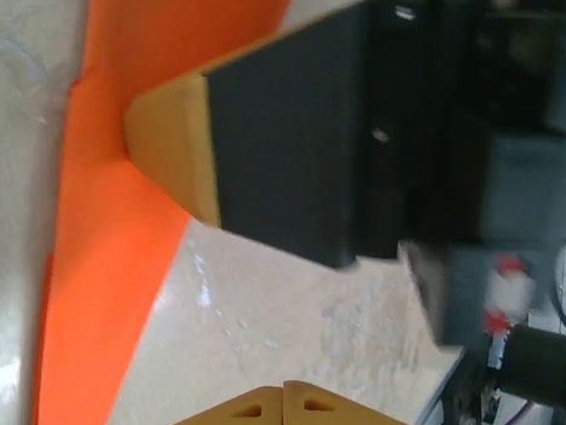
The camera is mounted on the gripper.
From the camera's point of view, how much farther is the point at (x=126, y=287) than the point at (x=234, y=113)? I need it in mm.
In this image, the point at (x=126, y=287) is behind the point at (x=234, y=113) by roughly 33 mm.
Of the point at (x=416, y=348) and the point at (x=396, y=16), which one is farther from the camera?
Between the point at (x=396, y=16) and the point at (x=416, y=348), the object deeper in the scene is the point at (x=416, y=348).
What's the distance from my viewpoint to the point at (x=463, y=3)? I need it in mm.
The distance from the camera to the point at (x=463, y=3) is 96 mm.
